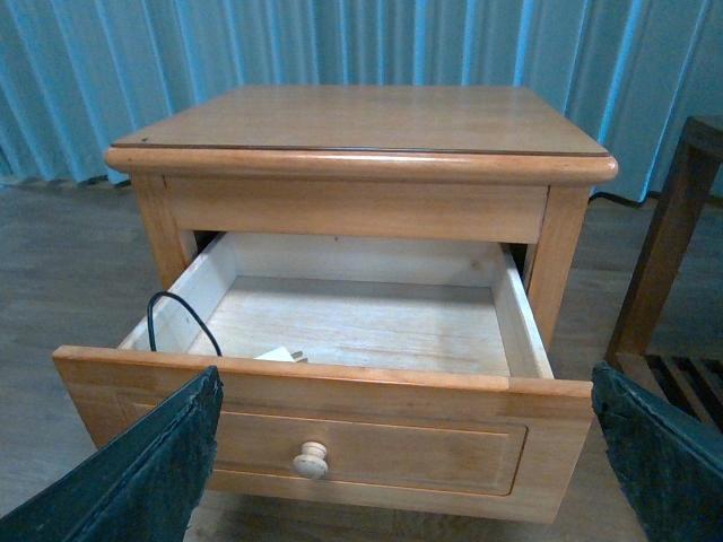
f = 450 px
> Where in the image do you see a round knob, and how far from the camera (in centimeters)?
(311, 459), 30.9 cm
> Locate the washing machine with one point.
no washing machine in view
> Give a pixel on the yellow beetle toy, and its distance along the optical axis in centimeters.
no yellow beetle toy in this image
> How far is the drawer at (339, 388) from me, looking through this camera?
29.2 cm
